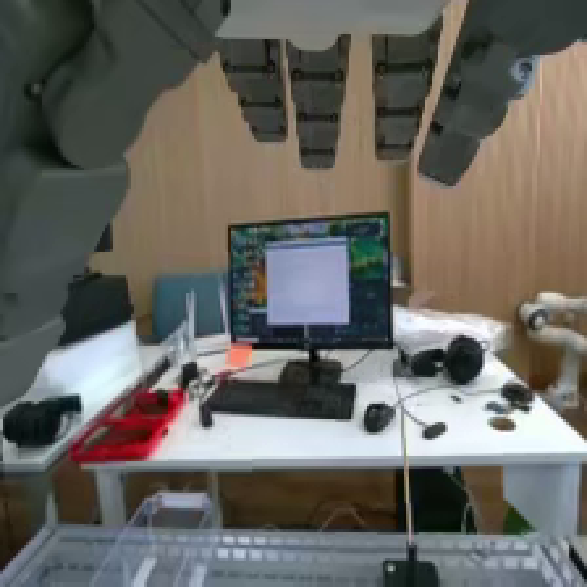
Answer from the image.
**Report the depth value at the desk at (250, 446).**
Approx. 0.87 metres

**Report the depth value at the surface at (562, 237).**
Approx. 2.53 metres

**Report the depth value at the surface at (501, 294).**
Approx. 2.57 metres

**Report the depth value at the surface at (315, 286).**
Approx. 1.16 metres

**Report the depth value at the surface at (258, 192).**
Approx. 2.83 metres

**Report the depth value at the surface at (399, 205).**
Approx. 2.76 metres

**Judging from the image, how far is the surface at (315, 286) from the surface at (512, 187)?**
Approx. 2.04 metres

